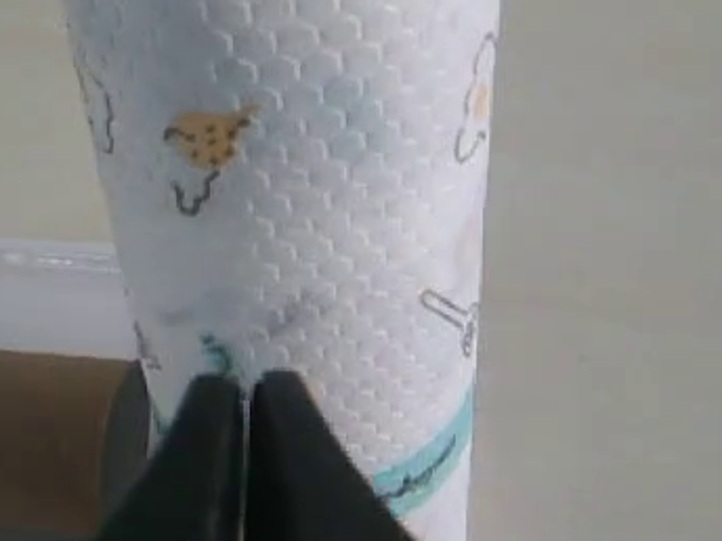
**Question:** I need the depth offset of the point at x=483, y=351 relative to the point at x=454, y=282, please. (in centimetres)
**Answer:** 14.8 cm

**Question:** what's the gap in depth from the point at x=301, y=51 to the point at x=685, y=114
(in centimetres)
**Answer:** 29.3 cm

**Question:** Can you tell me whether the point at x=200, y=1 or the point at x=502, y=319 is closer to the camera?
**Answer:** The point at x=200, y=1

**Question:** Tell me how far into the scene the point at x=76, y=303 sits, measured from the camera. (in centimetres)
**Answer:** 37.7 cm

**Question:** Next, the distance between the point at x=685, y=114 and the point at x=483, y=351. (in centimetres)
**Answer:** 16.0 cm

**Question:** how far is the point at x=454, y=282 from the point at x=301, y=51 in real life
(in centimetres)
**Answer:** 7.2 cm

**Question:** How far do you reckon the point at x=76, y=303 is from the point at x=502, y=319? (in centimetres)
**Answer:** 15.4 cm

